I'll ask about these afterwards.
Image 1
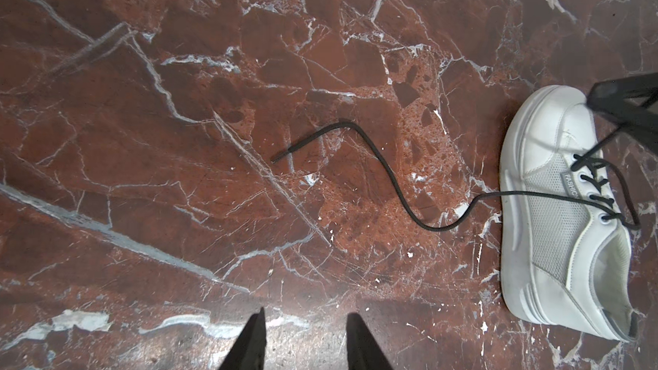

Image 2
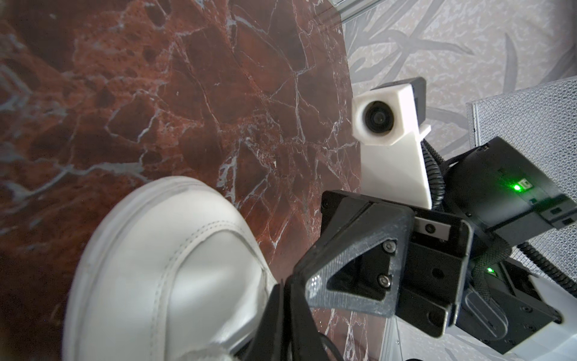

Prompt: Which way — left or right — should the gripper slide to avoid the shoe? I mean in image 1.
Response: Left

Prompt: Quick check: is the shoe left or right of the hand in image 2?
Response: Left

